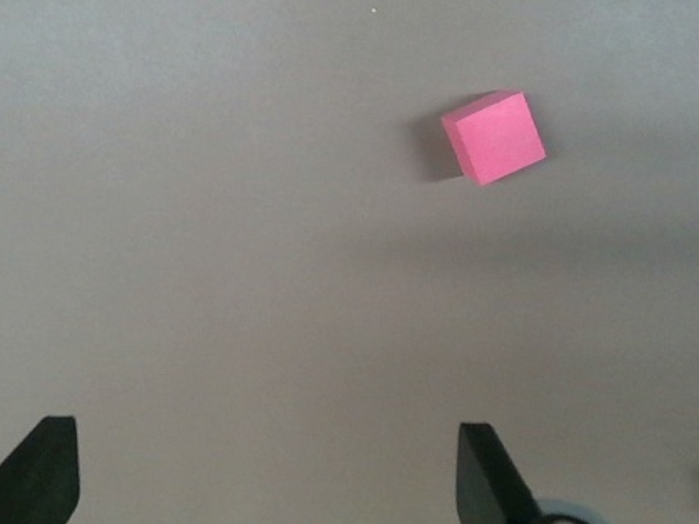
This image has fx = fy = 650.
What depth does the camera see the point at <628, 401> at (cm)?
67.8 centimetres.
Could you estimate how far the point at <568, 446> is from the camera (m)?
0.690 metres.
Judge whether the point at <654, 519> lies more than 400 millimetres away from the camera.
Yes.
